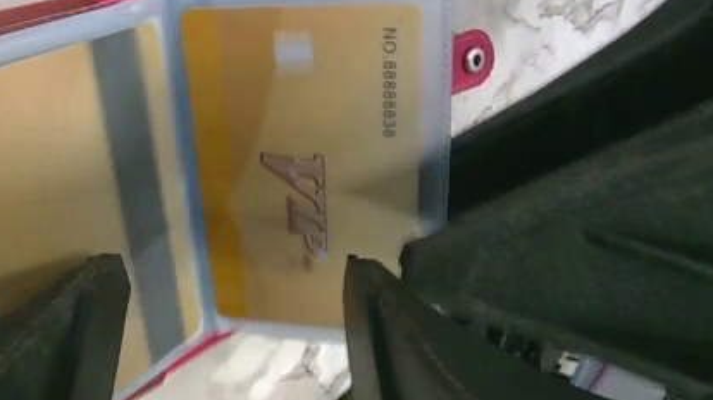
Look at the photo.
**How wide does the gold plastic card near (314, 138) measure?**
0.059 metres

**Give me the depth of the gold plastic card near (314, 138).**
0.155 metres

